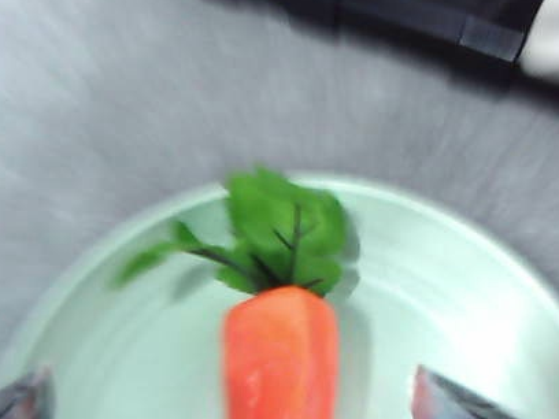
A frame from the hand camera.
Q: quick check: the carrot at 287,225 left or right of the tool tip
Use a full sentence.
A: Relative to the end effector, the carrot at 287,225 falls on the right.
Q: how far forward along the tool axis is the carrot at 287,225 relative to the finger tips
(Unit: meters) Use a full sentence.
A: Depth-wise, along the approach, the carrot at 287,225 lies in front of the fingers by 0.07 meters.
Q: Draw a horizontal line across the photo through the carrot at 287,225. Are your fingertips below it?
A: Yes.
